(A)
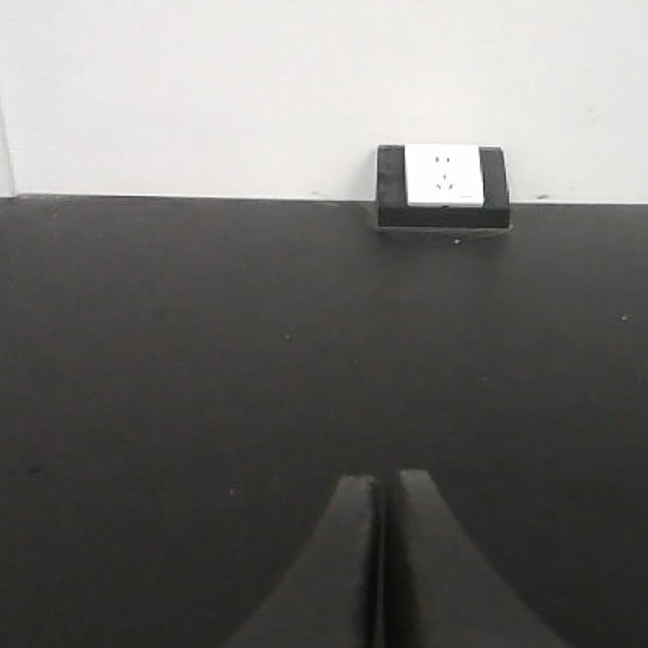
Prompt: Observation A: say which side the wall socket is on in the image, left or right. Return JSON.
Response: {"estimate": "right"}

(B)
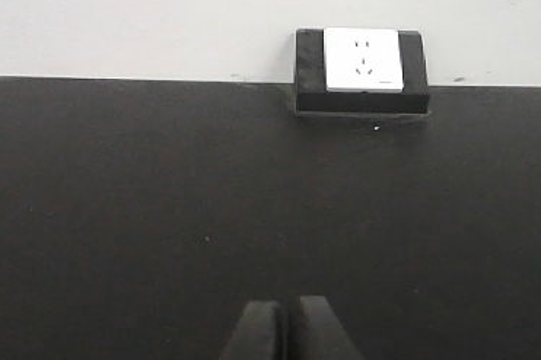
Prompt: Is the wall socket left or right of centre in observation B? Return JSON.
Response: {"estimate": "right"}

